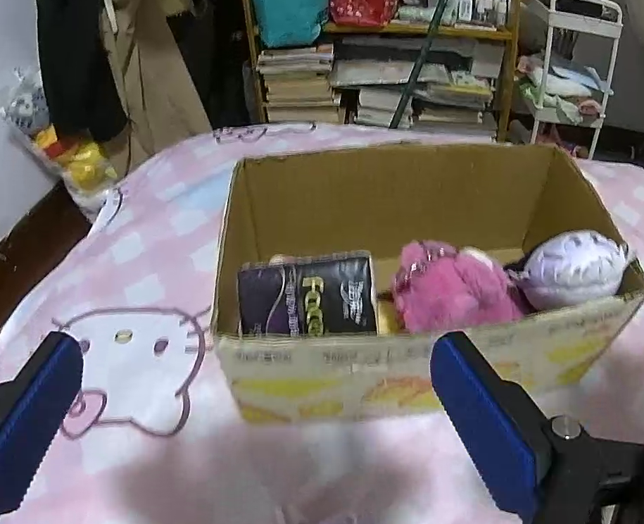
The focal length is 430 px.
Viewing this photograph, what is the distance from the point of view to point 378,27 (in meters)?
0.938

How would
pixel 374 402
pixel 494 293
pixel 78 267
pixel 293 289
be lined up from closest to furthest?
pixel 293 289
pixel 494 293
pixel 374 402
pixel 78 267

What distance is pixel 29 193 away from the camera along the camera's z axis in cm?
101.8

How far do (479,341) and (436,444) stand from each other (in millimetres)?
101

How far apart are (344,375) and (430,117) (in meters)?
1.049

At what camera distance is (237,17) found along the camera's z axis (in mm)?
1060

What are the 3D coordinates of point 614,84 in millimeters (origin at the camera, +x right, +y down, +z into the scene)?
(1028, -553, 1147)

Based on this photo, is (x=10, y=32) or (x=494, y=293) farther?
(x=10, y=32)

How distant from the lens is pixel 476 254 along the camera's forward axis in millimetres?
222

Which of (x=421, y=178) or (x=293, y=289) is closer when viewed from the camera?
(x=293, y=289)

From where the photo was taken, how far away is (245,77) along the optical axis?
106.2 cm

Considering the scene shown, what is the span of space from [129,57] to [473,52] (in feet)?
2.930

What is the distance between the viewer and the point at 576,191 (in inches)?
10.65

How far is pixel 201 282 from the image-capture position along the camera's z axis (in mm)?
367

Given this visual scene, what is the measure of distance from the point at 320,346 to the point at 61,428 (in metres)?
0.220

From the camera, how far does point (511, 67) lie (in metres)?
0.967

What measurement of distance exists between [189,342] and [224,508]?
13.4cm

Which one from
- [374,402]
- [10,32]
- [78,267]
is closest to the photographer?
[374,402]

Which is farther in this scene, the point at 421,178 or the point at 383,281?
the point at 383,281

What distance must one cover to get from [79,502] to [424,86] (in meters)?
1.125

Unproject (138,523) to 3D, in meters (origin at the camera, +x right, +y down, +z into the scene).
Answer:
(-0.104, 0.166, 0.216)

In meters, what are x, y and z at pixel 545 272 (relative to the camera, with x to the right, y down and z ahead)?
(0.124, 0.009, 0.218)

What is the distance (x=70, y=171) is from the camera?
3.204ft
